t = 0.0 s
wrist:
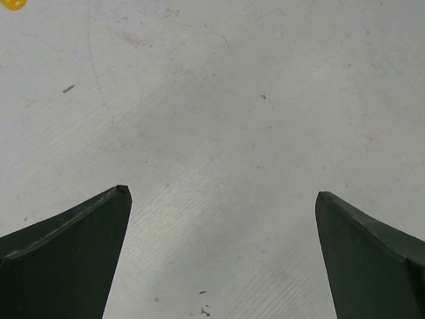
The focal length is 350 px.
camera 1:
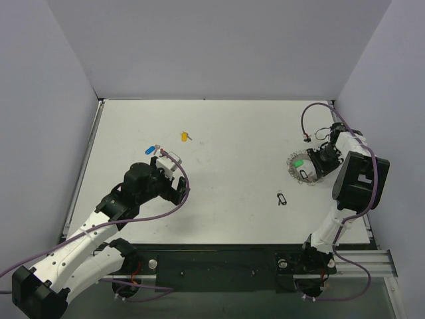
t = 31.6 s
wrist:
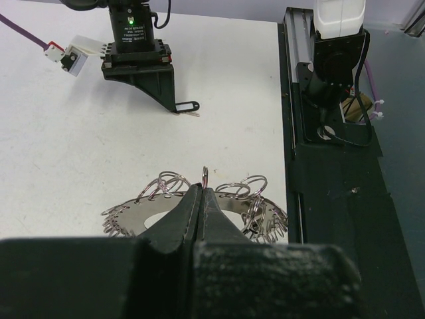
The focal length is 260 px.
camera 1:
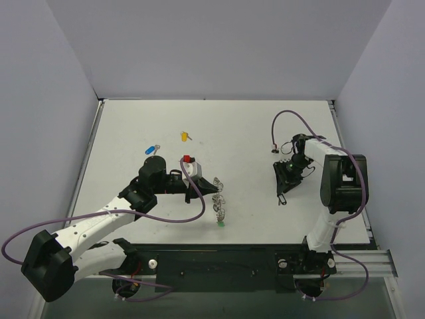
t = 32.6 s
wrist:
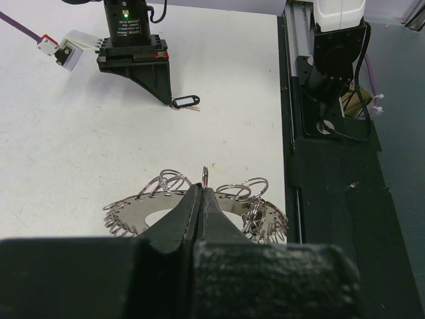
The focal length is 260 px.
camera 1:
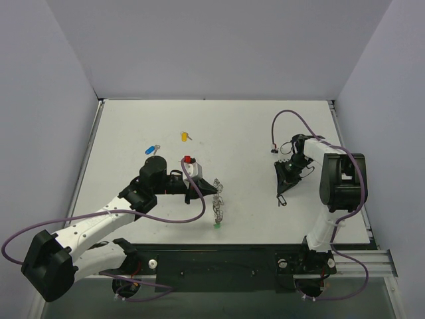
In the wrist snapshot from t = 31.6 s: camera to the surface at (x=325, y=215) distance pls Close to 36.4cm.
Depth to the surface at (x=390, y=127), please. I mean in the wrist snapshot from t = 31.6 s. It's 45.3cm away.
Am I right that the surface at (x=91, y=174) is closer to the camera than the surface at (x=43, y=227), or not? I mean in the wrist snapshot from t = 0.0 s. no
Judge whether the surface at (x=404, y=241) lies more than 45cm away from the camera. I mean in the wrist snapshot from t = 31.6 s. no
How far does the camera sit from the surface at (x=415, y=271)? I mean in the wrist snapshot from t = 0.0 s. Somewhere near 6.8cm.
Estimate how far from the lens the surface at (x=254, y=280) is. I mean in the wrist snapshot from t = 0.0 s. It's roughly 29.4cm from the lens.
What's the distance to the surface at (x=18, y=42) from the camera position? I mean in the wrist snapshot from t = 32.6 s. Depth: 51.8cm.
